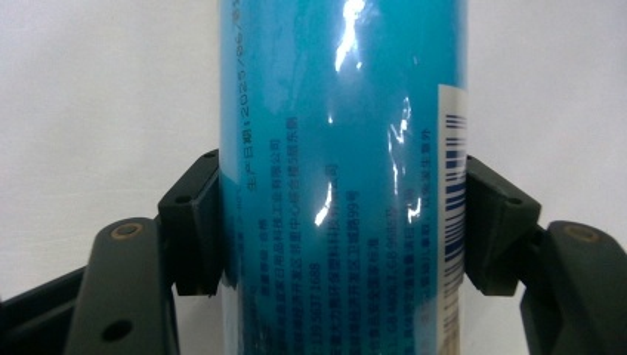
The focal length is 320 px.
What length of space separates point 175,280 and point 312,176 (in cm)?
4.5

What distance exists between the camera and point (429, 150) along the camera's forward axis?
7.0 cm

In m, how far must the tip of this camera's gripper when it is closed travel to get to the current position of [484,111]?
0.058

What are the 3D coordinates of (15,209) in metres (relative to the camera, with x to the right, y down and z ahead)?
(-0.097, 0.010, 0.103)

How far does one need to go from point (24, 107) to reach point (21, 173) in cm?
2.1

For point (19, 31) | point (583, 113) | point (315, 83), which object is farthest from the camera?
point (583, 113)

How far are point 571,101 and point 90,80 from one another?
17.0cm

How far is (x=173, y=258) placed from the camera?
78mm

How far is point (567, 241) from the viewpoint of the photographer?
0.220 ft

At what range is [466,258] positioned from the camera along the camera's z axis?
90 mm

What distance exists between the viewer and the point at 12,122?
101 millimetres

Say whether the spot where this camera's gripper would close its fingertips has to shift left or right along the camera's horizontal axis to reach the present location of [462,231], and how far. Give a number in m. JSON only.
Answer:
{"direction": "right", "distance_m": 0.028}

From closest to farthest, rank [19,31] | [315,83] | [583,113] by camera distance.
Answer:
[315,83] < [19,31] < [583,113]

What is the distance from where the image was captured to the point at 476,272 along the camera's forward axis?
0.085 metres

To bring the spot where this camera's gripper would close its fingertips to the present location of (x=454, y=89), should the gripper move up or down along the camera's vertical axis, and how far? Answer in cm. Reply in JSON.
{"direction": "up", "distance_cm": 2.2}

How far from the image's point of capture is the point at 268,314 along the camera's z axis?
0.234 ft

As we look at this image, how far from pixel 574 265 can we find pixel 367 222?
4.0cm

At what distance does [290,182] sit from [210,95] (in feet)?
0.181

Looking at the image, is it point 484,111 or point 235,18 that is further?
point 484,111

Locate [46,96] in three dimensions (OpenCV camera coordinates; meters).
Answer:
(-0.085, -0.026, 0.101)

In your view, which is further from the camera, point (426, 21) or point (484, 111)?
point (484, 111)

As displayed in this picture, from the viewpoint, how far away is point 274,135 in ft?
0.226

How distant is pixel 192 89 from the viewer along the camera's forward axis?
105 mm

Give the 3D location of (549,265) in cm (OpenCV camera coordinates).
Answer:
(4.8, 1.8, 6.5)

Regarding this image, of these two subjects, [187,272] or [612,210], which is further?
[612,210]

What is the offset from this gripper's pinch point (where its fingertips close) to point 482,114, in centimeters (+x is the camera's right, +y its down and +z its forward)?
(5.2, -2.5, 0.4)
